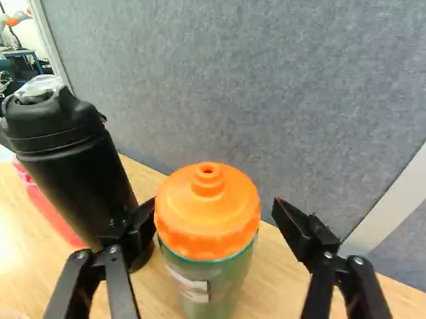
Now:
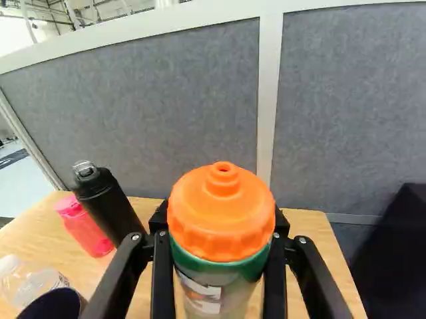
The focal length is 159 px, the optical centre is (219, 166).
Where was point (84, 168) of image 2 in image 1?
[37, 88]
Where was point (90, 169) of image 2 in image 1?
[46, 93]
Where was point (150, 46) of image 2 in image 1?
out of view
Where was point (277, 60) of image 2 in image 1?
out of view
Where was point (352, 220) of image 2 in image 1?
out of view
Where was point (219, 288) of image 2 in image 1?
moved
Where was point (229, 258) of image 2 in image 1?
moved
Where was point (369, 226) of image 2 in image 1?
out of view
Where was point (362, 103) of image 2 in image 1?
out of view
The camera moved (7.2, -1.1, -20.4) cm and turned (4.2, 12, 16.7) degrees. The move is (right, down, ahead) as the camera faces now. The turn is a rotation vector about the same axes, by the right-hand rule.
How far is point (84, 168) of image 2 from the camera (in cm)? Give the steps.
Match in image 1: (37, 88)
Lens distortion: too large to triangulate
Depth ≈ 29.5 cm
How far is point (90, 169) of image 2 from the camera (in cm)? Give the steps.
Match in image 1: (46, 93)
Lens distortion: too large to triangulate
Depth ≈ 29.4 cm
